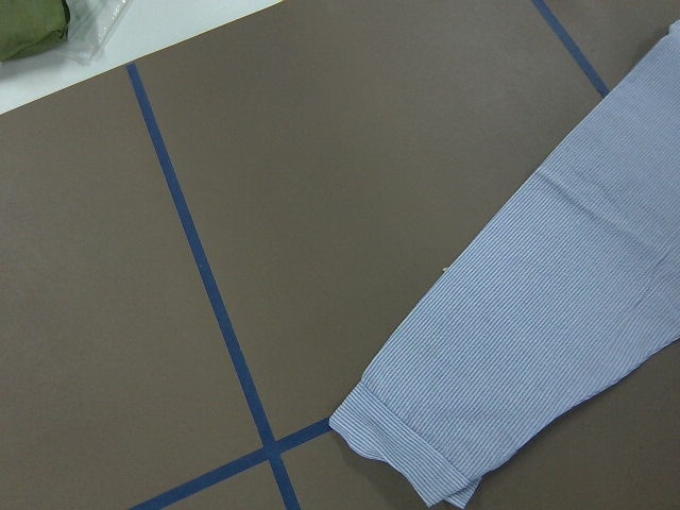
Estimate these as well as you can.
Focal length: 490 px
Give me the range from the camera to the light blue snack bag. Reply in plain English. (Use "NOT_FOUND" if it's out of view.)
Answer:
NOT_FOUND
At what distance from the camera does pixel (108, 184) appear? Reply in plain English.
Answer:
The scene depth at pixel (108, 184) is 46.0 centimetres.
